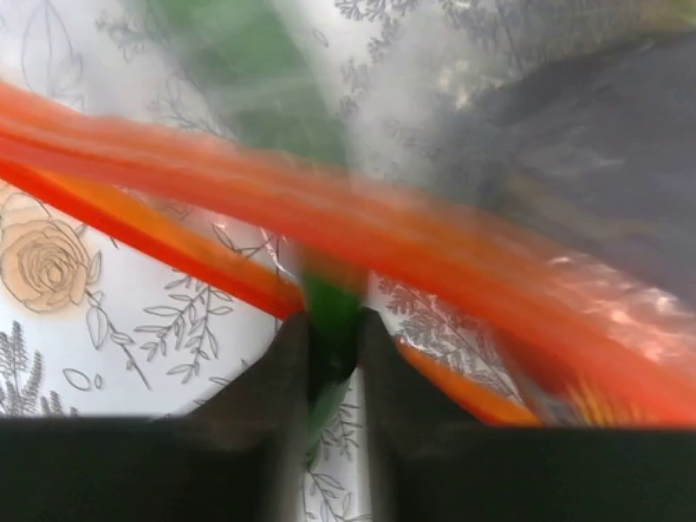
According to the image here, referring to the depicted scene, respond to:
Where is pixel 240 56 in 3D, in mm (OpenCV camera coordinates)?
(-29, -55, 145)

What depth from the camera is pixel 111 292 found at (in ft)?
0.503

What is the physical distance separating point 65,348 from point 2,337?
1.9 centimetres

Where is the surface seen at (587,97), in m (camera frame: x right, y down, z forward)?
(0.064, -0.044, 0.146)

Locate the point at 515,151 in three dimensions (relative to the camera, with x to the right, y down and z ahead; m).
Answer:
(0.045, -0.030, 0.148)

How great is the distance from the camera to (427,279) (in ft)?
0.495

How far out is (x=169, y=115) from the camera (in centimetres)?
14.7

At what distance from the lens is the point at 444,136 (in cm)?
14.7

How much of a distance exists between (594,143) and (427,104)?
0.046 metres

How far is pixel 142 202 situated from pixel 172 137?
2.0 centimetres

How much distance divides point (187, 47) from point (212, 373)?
91mm

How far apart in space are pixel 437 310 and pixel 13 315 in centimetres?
12.1

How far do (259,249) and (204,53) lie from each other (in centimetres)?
5.5

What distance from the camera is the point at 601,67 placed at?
0.475ft

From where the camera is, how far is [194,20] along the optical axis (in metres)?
0.144

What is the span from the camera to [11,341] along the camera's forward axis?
0.509ft

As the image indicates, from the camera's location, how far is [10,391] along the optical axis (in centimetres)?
15.7

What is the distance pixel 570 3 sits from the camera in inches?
5.63
